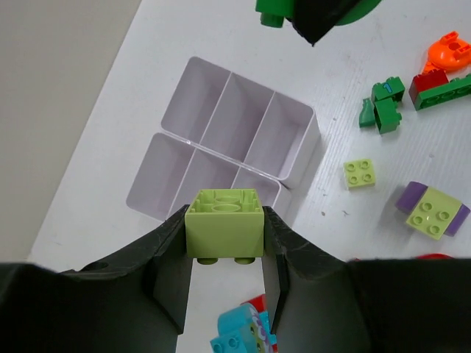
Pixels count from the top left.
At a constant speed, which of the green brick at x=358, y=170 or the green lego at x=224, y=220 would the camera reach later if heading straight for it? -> The green brick
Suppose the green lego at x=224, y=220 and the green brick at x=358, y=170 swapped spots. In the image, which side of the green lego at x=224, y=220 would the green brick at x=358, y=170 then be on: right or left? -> Left
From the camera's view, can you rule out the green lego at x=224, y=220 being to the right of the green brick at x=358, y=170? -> Yes
